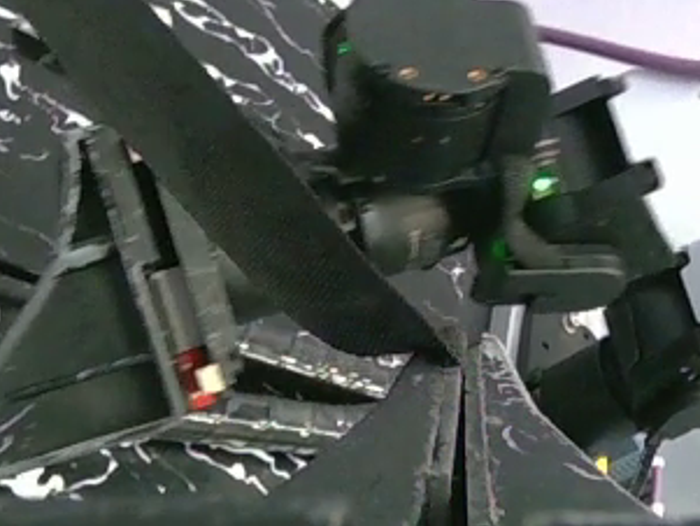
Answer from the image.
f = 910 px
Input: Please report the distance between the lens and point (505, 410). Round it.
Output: 11 cm
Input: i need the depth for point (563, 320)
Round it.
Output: 63 cm
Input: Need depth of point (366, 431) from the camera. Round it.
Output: 10 cm
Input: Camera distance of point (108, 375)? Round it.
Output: 31 cm
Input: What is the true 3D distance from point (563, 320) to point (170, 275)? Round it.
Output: 39 cm
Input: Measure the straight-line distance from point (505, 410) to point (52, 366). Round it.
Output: 23 cm
